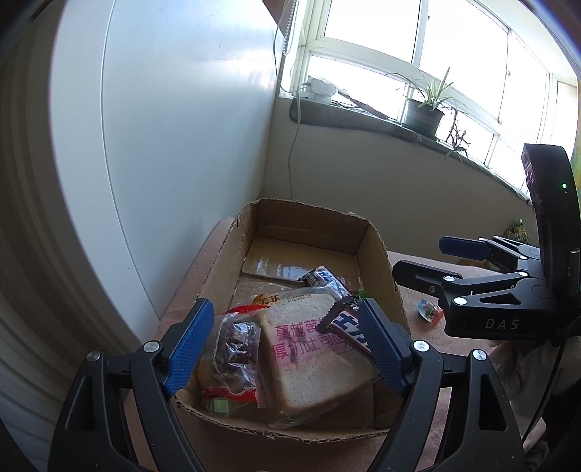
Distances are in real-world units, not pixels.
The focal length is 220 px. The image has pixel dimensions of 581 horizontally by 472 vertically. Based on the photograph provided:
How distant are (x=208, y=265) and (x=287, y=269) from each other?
0.102m

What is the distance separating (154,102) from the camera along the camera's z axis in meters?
0.119

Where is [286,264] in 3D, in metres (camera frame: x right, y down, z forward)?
(0.001, 0.030, 0.281)

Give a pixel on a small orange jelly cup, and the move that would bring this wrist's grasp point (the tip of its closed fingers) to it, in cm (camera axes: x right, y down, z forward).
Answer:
(428, 310), offset (18.2, 5.4, 10.3)

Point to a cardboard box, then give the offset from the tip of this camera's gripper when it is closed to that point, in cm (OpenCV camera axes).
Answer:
(225, 254), offset (-5.8, -2.2, 7.8)

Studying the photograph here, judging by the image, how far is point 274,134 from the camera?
24.95 inches

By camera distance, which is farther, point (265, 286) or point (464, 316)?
point (265, 286)

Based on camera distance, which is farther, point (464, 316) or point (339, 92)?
point (339, 92)

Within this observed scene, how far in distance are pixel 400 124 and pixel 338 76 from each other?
0.696 m

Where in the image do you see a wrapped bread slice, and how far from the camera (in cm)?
[312, 359], 15.2 cm

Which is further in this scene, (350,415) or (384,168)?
(384,168)

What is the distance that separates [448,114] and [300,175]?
1.974 ft

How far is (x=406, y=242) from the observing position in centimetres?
79.1

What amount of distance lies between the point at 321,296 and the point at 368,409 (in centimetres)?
11.8

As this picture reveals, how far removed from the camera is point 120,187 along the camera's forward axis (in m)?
0.114

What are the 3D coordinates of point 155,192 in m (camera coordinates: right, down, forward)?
(-0.109, -0.041, 0.160)

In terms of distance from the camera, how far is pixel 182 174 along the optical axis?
0.657ft

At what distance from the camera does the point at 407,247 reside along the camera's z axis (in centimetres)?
80.4

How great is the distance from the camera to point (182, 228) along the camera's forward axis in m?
0.227

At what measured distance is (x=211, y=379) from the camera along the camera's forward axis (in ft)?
0.419
